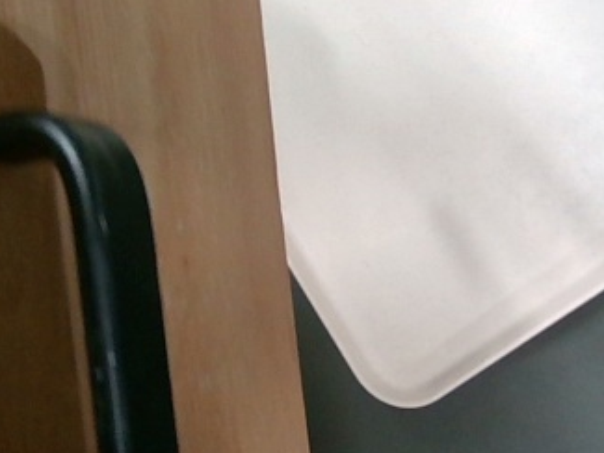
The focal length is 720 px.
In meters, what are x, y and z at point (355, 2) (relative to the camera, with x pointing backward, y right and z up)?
(-0.400, 0.030, 0.122)

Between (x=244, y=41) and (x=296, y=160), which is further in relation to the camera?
(x=296, y=160)

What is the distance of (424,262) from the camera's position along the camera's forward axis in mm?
379

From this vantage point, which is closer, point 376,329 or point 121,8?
point 121,8

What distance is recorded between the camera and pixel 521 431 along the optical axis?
35.5 cm

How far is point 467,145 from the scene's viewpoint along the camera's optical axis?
36.7cm

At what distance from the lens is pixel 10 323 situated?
14.9cm

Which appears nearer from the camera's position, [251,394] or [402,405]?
[251,394]

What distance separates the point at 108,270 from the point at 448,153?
0.27 metres

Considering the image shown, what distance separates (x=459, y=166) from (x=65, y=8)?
237 millimetres

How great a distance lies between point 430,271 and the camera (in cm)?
37.8

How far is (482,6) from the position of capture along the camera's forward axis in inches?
14.29

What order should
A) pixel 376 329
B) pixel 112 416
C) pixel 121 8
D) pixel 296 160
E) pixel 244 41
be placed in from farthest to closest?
pixel 296 160 → pixel 376 329 → pixel 244 41 → pixel 121 8 → pixel 112 416

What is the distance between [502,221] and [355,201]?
0.279 feet

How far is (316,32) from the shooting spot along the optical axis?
1.356ft

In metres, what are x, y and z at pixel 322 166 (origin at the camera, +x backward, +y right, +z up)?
(-0.412, 0.013, 0.034)

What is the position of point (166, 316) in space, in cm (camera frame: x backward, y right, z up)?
(-17.5, -3.1, -2.2)

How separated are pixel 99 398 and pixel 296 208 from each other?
0.998ft

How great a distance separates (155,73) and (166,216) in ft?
0.12

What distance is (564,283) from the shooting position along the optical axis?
340 mm

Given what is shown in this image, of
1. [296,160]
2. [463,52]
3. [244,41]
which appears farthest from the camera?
[296,160]

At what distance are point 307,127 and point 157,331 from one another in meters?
0.30

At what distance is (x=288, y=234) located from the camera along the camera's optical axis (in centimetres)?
42.4
